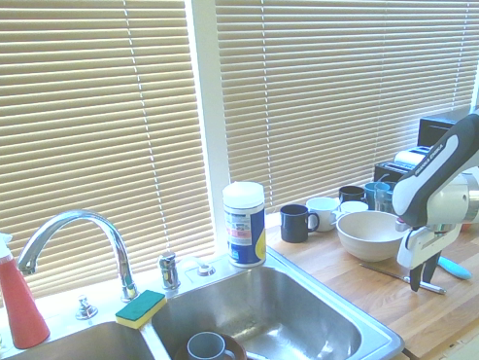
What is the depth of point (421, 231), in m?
0.81
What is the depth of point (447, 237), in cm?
86.9
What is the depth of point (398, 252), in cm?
81.4
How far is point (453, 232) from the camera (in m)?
0.88
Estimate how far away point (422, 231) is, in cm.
80.7
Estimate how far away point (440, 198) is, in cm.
66.8
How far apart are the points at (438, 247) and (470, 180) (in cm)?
22.6
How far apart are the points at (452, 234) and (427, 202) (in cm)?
27.7
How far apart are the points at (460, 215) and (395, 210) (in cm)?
10.7
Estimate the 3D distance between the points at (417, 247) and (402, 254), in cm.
3.3
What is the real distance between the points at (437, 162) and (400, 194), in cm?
10.6
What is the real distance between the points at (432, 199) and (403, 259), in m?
0.19
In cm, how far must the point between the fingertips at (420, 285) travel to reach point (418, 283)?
4.8
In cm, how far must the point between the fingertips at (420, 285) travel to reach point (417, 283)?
5.3
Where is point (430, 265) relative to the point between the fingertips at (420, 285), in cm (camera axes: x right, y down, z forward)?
2.2, -5.0, -0.8
